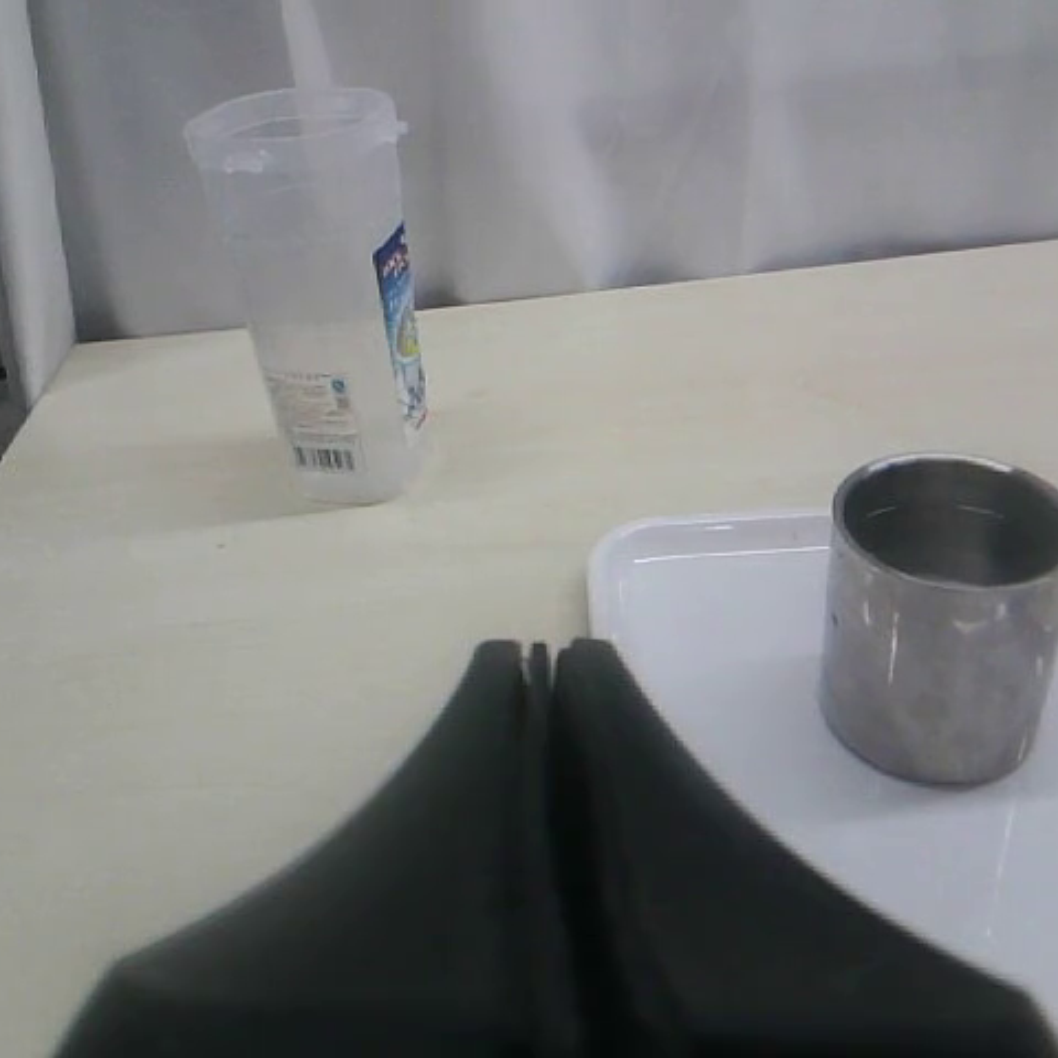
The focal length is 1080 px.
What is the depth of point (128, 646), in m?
0.428
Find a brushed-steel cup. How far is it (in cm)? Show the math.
Pixel: (953, 560)
Edges: (938, 784), (962, 456)
Size in the image = √((962 − 938)² + (784 − 456)²) = 329 px
Actual size ≈ 10.3 cm
Depth = focal length × actual size ÷ size in the image = 1080 × 10.3 ÷ 329 = 33.8 cm
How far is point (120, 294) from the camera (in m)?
0.667
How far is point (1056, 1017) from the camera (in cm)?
27.7
